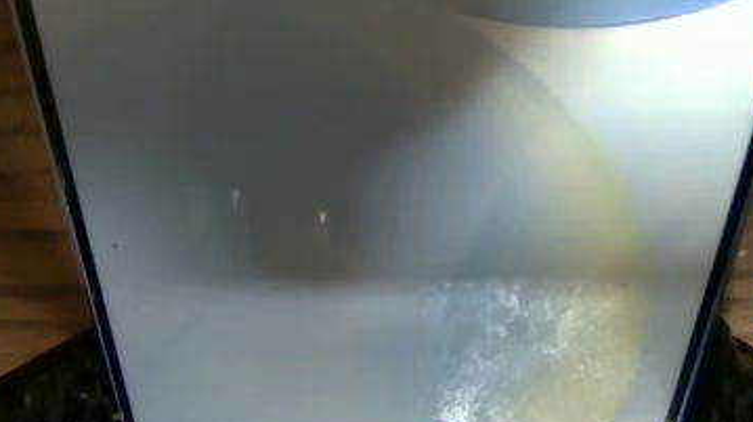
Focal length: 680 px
Q: Determine, in the wrist camera frame, whether the TCP must shift up or down to point straight at the phone at (414,124).
A: Up.
Q: How far into the scene is the phone at (414,124), counting from the camera?
A: 7.3cm.
